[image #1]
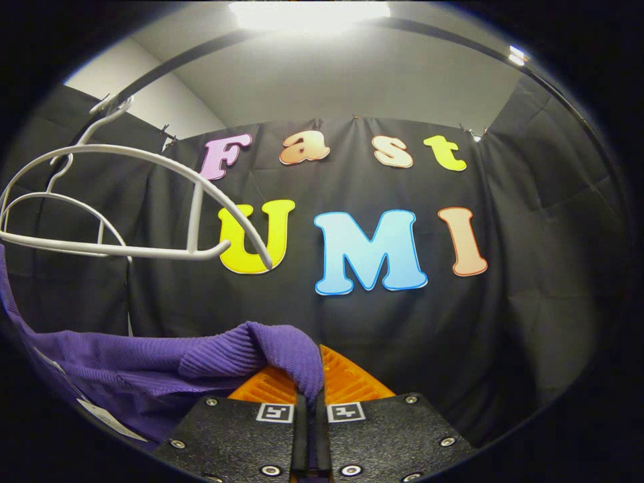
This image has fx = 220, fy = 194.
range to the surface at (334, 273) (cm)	65.1
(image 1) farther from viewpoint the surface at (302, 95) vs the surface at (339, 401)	surface at (302, 95)
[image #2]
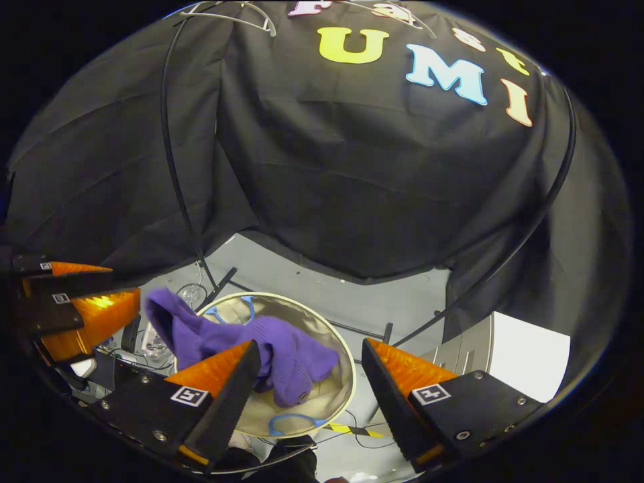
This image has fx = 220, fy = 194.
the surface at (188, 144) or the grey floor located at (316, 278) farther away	grey floor located at (316, 278)
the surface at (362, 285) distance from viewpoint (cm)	117.5
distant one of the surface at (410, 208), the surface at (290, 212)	surface at (290, 212)
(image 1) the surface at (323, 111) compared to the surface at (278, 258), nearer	surface at (278, 258)
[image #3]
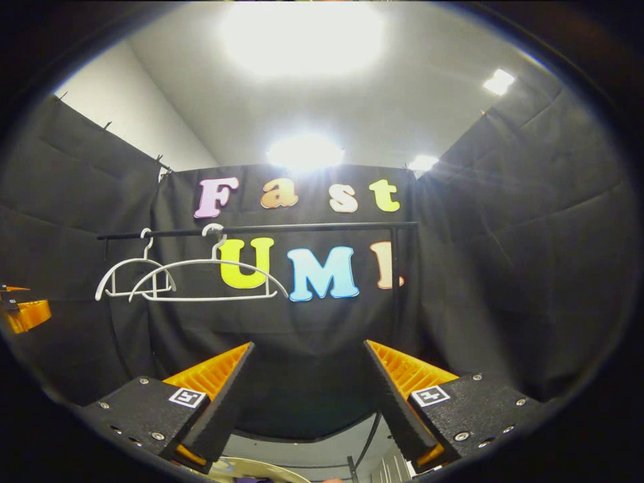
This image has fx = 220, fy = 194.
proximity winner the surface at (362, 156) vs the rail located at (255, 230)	rail located at (255, 230)
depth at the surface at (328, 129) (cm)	244.3
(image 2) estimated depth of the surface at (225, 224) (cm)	117.2
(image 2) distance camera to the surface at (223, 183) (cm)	103.9
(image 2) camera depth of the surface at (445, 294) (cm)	111.8
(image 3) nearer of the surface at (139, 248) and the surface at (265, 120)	surface at (139, 248)
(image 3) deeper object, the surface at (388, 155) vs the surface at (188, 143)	surface at (388, 155)
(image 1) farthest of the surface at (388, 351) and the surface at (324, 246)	surface at (324, 246)
